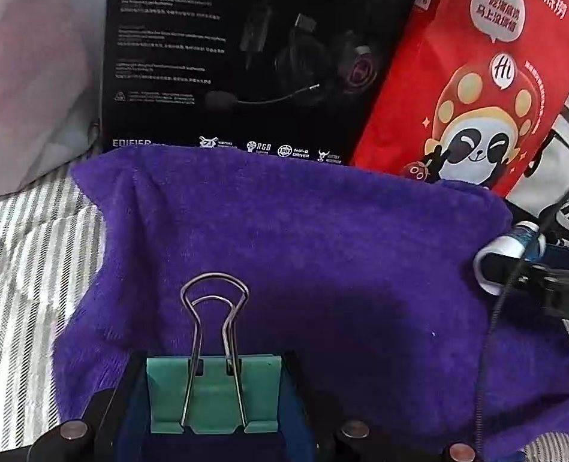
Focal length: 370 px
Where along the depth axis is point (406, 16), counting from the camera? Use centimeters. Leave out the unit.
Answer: 23.0
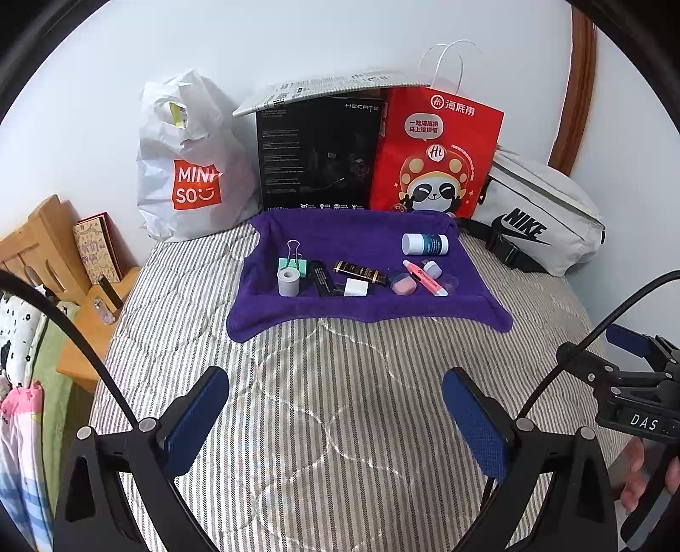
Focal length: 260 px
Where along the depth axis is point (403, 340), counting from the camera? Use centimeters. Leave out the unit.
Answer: 31.9
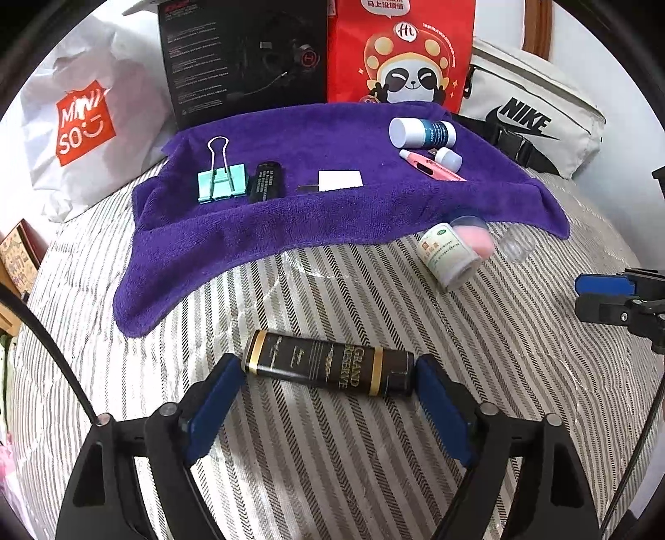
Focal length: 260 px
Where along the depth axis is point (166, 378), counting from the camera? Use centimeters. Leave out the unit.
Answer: 11.0
